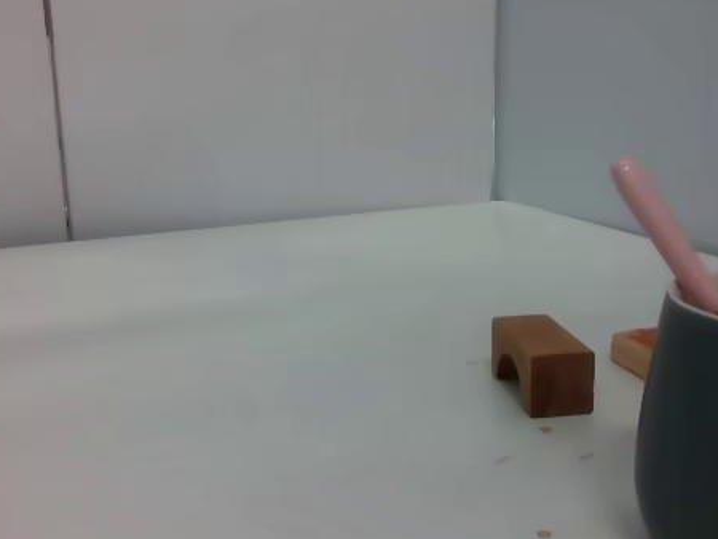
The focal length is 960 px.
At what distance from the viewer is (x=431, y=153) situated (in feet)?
3.07

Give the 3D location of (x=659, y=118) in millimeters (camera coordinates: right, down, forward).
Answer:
(240, -120, 764)

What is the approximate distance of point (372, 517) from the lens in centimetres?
34.3

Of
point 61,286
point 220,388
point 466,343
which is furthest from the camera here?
point 61,286

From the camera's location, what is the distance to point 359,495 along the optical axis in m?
0.36

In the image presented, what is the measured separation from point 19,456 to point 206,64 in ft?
1.65

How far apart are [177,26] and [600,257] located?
15.66 inches

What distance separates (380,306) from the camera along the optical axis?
61.1cm

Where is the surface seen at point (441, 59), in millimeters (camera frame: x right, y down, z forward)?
(78, -199, 911)

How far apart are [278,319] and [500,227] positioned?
12.90 inches

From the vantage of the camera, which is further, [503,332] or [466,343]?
[466,343]

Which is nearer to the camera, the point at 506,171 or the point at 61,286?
the point at 61,286

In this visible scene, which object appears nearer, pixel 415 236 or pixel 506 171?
pixel 415 236

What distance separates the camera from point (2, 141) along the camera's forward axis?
79.5 centimetres

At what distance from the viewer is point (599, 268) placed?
27.57 inches

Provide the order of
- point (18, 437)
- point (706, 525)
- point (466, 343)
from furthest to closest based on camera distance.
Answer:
point (466, 343) > point (18, 437) > point (706, 525)

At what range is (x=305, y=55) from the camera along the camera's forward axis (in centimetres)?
86.3

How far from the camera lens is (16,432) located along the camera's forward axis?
424mm

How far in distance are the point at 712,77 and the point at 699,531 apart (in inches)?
20.09

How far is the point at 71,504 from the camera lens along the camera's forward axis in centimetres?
35.8

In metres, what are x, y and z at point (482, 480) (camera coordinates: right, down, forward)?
(0.047, 0.081, 0.369)

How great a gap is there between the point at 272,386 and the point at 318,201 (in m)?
0.45

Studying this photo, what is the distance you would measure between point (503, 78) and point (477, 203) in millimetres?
126
